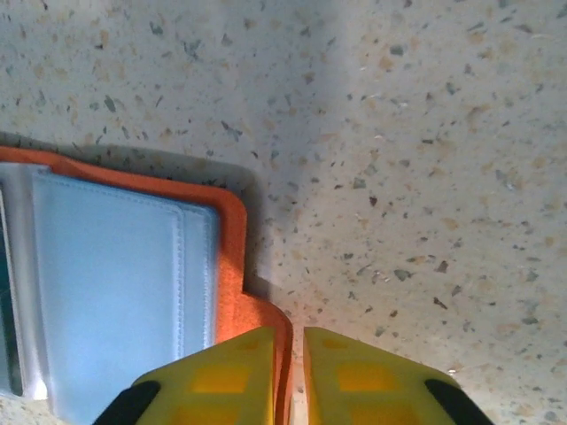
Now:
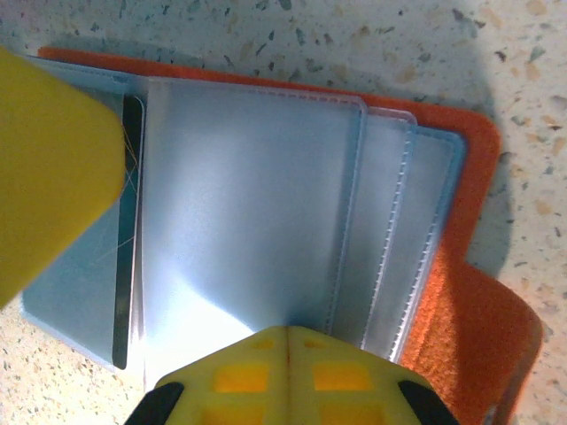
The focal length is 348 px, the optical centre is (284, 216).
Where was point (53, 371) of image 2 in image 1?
out of view
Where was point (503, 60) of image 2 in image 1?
[257, 157]
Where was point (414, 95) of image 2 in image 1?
[207, 178]
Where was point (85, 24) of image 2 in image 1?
out of view
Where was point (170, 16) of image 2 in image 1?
[22, 107]
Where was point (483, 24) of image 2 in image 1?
[241, 132]
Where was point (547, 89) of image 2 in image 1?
[284, 178]
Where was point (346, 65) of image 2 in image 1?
[161, 155]
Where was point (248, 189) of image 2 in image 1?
[101, 251]
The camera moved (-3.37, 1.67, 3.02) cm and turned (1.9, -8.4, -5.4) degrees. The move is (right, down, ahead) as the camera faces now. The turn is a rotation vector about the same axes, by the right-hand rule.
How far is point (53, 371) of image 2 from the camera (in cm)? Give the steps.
Match in image 1: out of view, so can't triangulate
Depth by eye ≈ 16.2 cm
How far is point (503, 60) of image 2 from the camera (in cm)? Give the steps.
Match in image 1: (257, 157)
Lens distortion: small
With the camera's turn undone = (257, 157) rotated by (-1.9, 8.4, 5.4) degrees = (313, 169)
Shift in x = 313 − 503 = -190 px
Pixels from centre = 313 − 284 = 29 px
Depth = (focal length × move right − pixels from centre × move ahead) / shift = (348 × (-3.37) − 29 × 3.02) / (-190) = (-1172.76 − 87.58) / (-190) = -1260.34 / (-190) = 6.6 cm
